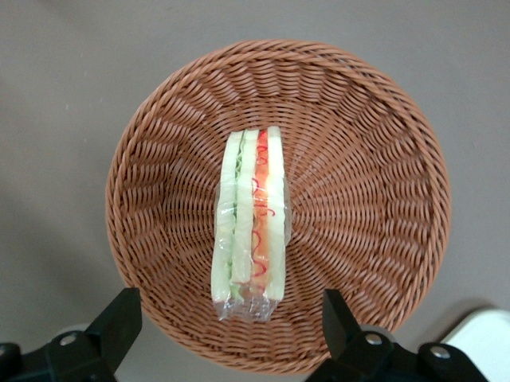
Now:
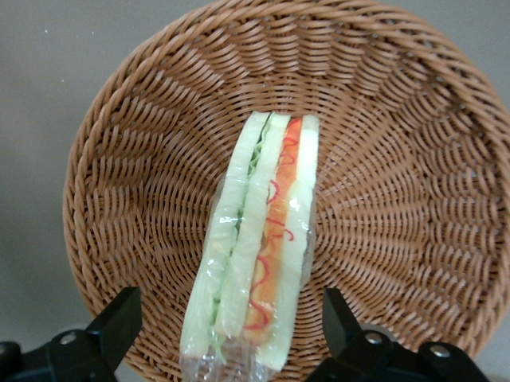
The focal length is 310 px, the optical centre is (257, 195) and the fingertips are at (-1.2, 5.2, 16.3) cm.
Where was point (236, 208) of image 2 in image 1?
[231, 202]
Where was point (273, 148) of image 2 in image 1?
[250, 155]
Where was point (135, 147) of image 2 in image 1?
[150, 177]
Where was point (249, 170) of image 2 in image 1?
[235, 175]
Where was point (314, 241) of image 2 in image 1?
[291, 215]
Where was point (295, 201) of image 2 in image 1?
[271, 189]
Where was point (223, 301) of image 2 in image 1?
[234, 262]
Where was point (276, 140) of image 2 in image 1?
[252, 149]
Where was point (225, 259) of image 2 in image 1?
[230, 236]
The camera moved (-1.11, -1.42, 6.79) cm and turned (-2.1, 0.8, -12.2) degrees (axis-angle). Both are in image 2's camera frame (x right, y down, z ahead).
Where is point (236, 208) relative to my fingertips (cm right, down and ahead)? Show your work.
Match in image 1: (231, 202)
Lens distortion: small
Corrected for the turn = (231, 202) rotated by (2.1, -0.8, 12.2) degrees = (227, 185)
Shift in y = 185 - 208 = -23 px
Pixels from centre = 185 - 195 = -10 px
Depth = (focal length * move down - pixels from centre * move ahead) / shift = (310 * (-1.42) - (-10) * 6.79) / (-23) = (-440.2 - (-67.9)) / (-23) = -372.3 / (-23) = 16.2 cm
Right of the camera = (x - centre x) * depth / focal length = (236 - 257) * 16.2 / 310 = -1.1 cm
Down from the camera = (y - centre y) * depth / focal length = (208 - 195) * 16.2 / 310 = 0.7 cm
From the fingertips = (right, down, depth) - fingertips = (-1.1, 0.7, 16.2) - (-1.2, 5.2, 16.3) = (0.1, -4.5, -0.1) cm
Is that point where the fingertips would close? no
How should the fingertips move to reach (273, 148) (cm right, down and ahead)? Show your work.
Match in image 1: (250, 155)
Lens distortion: small, but the point shifts too little to triangulate reliably
Depth: about 17.9 cm
Right of the camera = (x - centre x) * depth / focal length = (273 - 257) * 17.9 / 310 = 0.9 cm
Down from the camera = (y - centre y) * depth / focal length = (148 - 195) * 17.9 / 310 = -2.7 cm
From the fingertips = (right, down, depth) - fingertips = (0.9, -2.7, 17.9) - (-1.2, 5.2, 16.3) = (2.1, -7.9, 1.6) cm
Is that point where the fingertips would close? no
